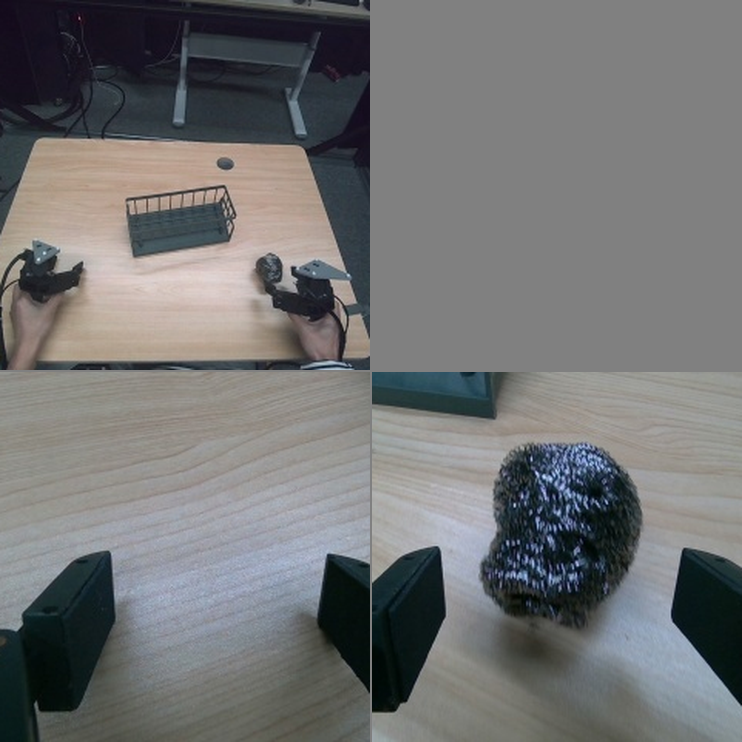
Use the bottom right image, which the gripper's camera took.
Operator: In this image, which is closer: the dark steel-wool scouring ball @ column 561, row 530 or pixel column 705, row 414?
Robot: dark steel-wool scouring ball @ column 561, row 530
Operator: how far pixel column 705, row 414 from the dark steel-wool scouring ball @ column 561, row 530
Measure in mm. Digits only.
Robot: 161
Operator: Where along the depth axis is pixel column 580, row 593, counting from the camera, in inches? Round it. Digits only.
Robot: 4
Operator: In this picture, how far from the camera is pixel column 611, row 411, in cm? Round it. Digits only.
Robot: 21
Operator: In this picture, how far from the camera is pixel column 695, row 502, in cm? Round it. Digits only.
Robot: 17
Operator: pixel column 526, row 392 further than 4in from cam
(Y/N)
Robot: Y
